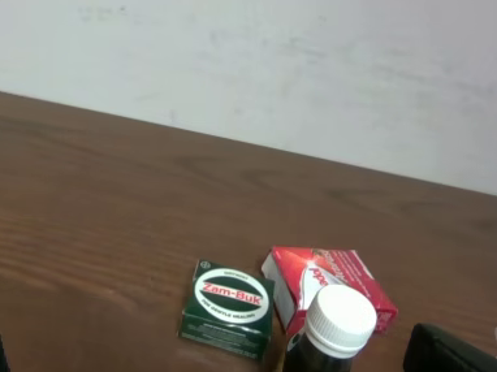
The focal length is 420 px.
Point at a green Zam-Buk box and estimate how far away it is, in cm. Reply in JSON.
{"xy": [225, 315], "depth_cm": 29.2}
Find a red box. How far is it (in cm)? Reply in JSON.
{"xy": [303, 268], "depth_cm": 33.5}
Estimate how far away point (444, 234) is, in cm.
49.6
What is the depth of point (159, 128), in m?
0.604
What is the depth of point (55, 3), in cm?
53.3
